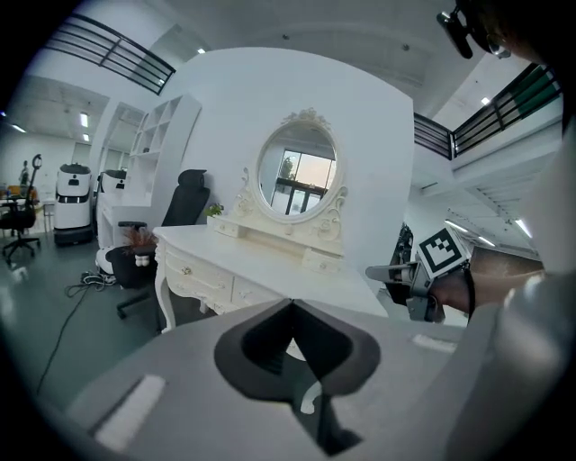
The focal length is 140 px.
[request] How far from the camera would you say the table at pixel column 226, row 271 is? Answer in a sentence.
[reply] From the viewpoint of this photo, the table at pixel column 226, row 271 is 40.8cm away.
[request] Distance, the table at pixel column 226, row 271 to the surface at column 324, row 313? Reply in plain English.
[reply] Straight-line distance, the table at pixel column 226, row 271 to the surface at column 324, row 313: 40.5cm.
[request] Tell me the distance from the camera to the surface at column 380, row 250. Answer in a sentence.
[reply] Seen from the camera, the surface at column 380, row 250 lies at a depth of 67.4cm.
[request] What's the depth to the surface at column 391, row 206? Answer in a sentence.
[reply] From the look of it, the surface at column 391, row 206 is 64.4cm from the camera.
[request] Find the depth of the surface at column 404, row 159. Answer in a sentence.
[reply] The camera sees the surface at column 404, row 159 at a depth of 59.7cm.
